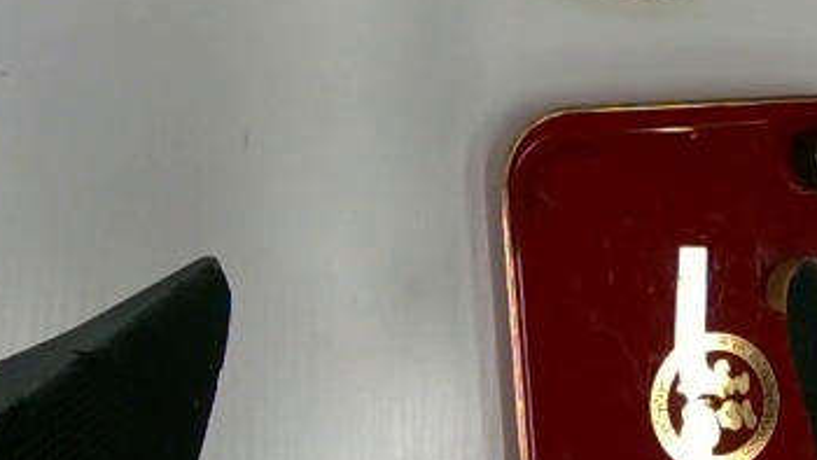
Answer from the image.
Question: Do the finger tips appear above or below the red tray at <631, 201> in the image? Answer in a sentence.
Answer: In the image, the finger tips are below the red tray at <631, 201>.

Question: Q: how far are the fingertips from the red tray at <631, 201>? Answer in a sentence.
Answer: The gap between the jaw tips and the red tray at <631, 201> is about 22.2 cm.

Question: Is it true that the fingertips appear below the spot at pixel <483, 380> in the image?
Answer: No.

